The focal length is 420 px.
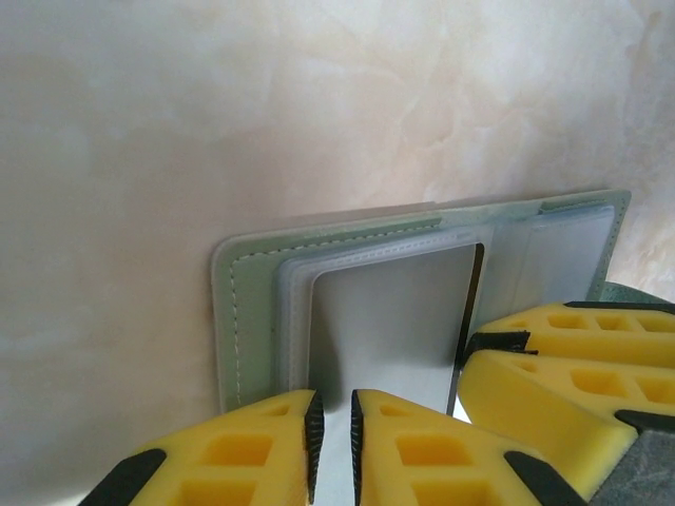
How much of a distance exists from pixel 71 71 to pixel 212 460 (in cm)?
6.3

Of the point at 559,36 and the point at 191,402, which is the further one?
the point at 559,36

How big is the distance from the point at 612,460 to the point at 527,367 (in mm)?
26

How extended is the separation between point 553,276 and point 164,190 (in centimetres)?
13.5

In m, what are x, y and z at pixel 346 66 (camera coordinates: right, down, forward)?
(0.003, -0.036, 0.078)

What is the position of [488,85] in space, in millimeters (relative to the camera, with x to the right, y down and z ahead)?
(39, -42, 100)

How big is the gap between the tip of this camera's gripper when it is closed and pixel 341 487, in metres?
0.043

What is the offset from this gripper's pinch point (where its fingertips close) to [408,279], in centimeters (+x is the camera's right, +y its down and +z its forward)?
(1.9, -2.8, 1.1)

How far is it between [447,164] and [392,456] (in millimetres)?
69

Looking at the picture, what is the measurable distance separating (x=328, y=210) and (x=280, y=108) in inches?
0.92

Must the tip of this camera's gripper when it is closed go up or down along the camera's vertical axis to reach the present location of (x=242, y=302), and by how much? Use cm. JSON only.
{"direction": "up", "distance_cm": 2.5}

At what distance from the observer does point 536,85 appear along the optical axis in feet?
0.362

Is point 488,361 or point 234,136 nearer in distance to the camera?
point 234,136

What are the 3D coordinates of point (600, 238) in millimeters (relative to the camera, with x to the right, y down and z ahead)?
(104, -7, 159)

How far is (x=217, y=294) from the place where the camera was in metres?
0.079

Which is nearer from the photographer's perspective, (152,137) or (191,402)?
(152,137)

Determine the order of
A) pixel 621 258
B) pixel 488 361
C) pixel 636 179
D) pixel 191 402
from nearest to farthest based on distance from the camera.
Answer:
pixel 191 402
pixel 488 361
pixel 636 179
pixel 621 258

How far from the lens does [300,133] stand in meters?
0.077

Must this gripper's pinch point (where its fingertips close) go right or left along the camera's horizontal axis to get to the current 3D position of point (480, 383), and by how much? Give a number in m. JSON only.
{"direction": "right", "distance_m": 0.038}

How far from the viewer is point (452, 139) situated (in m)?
0.100

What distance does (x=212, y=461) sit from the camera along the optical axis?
0.227 ft

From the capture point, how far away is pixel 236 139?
7.1cm

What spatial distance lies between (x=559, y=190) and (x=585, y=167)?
0.015 meters

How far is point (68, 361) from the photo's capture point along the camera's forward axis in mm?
69

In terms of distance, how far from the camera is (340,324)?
9.7 cm

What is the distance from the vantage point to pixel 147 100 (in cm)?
6.2

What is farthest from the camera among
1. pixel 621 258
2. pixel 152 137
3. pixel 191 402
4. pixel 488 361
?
pixel 621 258
